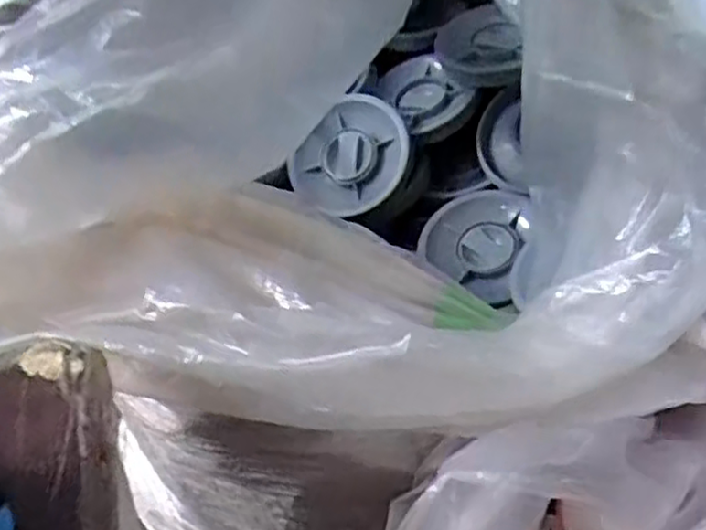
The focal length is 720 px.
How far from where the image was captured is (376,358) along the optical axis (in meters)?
0.46

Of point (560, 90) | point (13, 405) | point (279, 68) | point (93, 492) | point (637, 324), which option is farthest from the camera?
point (279, 68)

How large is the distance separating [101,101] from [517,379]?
0.33 m

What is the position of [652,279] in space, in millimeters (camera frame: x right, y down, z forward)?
(222, 11, 536)

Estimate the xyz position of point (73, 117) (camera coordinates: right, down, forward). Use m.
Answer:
(-0.183, -0.097, 0.474)

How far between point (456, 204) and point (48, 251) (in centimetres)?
42.0

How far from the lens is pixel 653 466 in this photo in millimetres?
529

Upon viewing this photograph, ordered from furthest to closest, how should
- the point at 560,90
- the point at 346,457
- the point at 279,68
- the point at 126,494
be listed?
the point at 126,494 → the point at 279,68 → the point at 346,457 → the point at 560,90

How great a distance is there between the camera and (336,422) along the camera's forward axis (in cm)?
51.7

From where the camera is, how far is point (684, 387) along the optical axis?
22.48 inches

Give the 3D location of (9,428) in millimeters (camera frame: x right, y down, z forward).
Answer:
(-217, 103, 457)

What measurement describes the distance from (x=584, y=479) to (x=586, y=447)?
0.85 inches

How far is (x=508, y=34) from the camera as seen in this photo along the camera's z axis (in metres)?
0.79

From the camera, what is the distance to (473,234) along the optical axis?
758 millimetres

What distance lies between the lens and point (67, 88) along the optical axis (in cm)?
49.0

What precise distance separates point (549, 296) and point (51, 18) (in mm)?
428

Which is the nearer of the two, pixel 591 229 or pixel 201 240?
pixel 201 240

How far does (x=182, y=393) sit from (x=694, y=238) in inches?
15.56

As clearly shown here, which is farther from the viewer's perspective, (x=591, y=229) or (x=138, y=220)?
(x=591, y=229)

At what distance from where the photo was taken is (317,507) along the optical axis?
696 millimetres

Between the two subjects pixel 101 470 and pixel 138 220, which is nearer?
pixel 101 470

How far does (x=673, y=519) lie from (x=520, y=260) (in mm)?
256

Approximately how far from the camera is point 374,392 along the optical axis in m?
0.48
